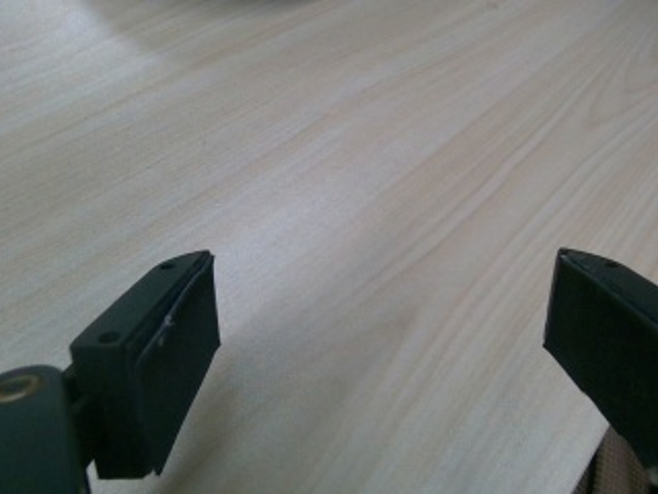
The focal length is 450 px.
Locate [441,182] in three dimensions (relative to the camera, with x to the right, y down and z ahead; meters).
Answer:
(0.043, -0.025, 0.172)

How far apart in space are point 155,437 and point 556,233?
0.160m

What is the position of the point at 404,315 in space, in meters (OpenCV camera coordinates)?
(0.025, 0.023, 0.146)

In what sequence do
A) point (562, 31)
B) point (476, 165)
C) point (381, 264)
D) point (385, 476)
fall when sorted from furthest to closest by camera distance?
point (562, 31) → point (476, 165) → point (381, 264) → point (385, 476)

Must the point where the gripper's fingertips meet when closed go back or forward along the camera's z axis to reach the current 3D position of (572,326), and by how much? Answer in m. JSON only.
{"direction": "back", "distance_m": 0.024}

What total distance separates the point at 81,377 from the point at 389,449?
0.298 feet

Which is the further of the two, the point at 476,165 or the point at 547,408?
the point at 476,165

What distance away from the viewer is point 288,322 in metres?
0.137

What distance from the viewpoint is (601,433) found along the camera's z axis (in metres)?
0.142

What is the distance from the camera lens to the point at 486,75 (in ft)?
0.673

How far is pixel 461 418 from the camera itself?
0.135 m

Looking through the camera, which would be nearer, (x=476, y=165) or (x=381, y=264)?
(x=381, y=264)

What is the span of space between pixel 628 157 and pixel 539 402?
130 millimetres

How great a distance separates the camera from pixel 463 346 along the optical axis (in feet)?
0.476

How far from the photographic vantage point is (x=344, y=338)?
0.138 metres

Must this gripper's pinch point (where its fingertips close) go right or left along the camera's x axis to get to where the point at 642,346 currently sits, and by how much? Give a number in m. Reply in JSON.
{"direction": "right", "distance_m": 0.038}

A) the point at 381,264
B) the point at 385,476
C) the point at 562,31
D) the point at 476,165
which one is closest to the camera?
the point at 385,476

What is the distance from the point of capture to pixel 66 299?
0.414ft

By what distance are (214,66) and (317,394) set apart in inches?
4.97

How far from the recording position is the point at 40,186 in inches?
5.43

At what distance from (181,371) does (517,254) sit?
13.1 centimetres

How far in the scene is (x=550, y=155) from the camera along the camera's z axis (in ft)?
0.630

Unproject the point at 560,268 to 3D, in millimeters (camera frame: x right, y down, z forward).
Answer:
(48, 4, 92)

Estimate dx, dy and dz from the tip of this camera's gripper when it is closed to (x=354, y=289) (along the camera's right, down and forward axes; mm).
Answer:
(-4, 6, 33)

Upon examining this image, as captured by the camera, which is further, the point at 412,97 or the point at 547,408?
the point at 412,97

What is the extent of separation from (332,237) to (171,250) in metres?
0.052

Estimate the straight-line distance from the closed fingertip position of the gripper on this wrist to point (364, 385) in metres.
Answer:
0.040
